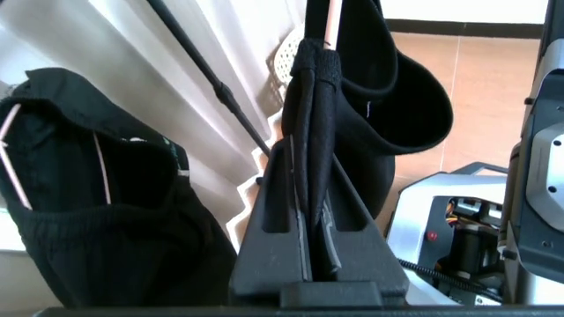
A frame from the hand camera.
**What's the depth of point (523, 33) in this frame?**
133 cm

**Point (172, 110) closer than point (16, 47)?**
no

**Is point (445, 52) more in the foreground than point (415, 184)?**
no

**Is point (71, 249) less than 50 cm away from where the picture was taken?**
yes

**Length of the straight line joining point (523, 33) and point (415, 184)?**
102 cm

